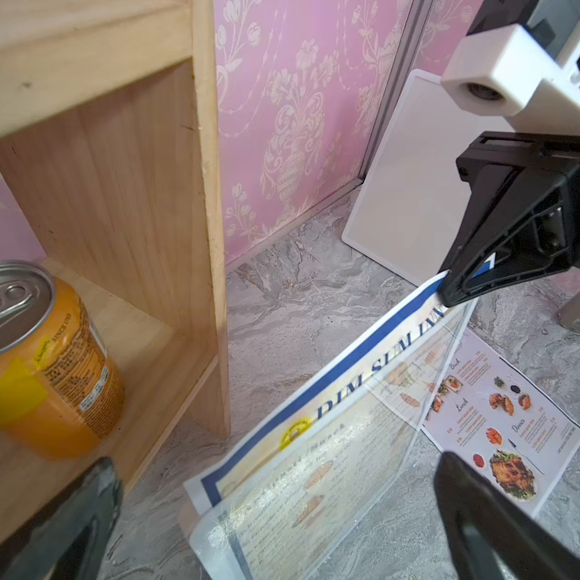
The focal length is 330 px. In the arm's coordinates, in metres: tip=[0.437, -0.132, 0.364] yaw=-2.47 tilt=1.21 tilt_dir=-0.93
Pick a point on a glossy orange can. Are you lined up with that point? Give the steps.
Glossy orange can: pixel (8, 343)
Where the gripper would land if lowered vertically: (260, 534)
Gap right in the image ≈ -0.111 m
Gap up in the image ≈ 0.049 m
Image right, in the arm's axes = (cos(yaw), sin(yaw)) = (cos(-2.47), sin(-2.47)) = (-0.783, -0.622)
Image up, in the arm's axes = (-sin(yaw), cos(yaw)) = (0.622, -0.783)
Move = gap right × image right + gap up × image up = -0.111 × (-0.783, -0.622) + 0.049 × (0.622, -0.783) = (0.117, 0.031) m
Goal = tip + move = (0.437, -0.132) + (0.117, 0.031) = (0.554, -0.101) m
Distance to move = √(0.117² + 0.031²) = 0.121 m
Lined up (within 0.02 m)? 0.121 ≥ 0.02, so no
